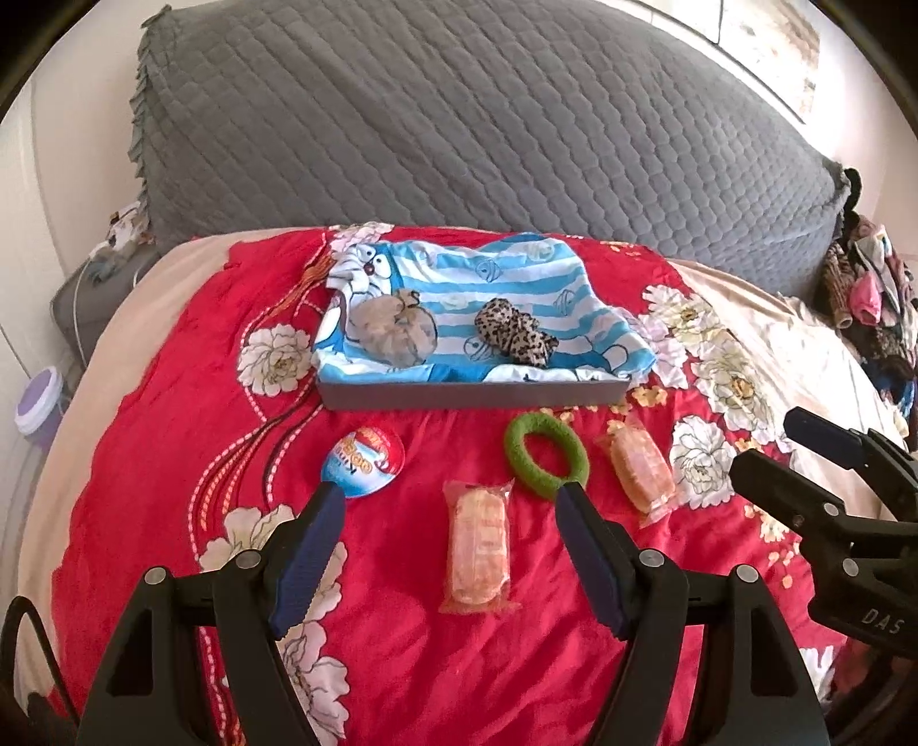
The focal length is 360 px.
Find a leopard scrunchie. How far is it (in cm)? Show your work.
Position in the image: (515, 331)
Edges: (502, 354), (530, 314)
Size in the image = sqrt((530 - 502)**2 + (354 - 314)**2) = 49 px
Actual size ~ 5.0 cm
Distance from the camera = focal length * actual size / size in the image = 360 * 5.0 / 49 = 36.7 cm
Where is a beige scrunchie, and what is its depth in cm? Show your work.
Position in the image: (393, 336)
Edges: (356, 342), (433, 320)
Size in the image = sqrt((433 - 356)**2 + (342 - 320)**2) = 80 px
Actual size ~ 8.2 cm
Distance from the camera = focal length * actual size / size in the image = 360 * 8.2 / 80 = 36.9 cm
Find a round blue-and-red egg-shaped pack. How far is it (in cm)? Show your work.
Position in the image: (363, 463)
Edges: (336, 442), (391, 482)
Size in the image = sqrt((391 - 336)**2 + (482 - 442)**2) = 68 px
Actual size ~ 5.2 cm
Distance from the camera = focal length * actual size / size in the image = 360 * 5.2 / 68 = 27.5 cm
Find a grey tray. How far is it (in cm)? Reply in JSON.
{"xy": [471, 395], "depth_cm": 31.7}
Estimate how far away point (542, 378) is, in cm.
31.2
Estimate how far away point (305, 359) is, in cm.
35.6
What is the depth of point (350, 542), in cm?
24.2
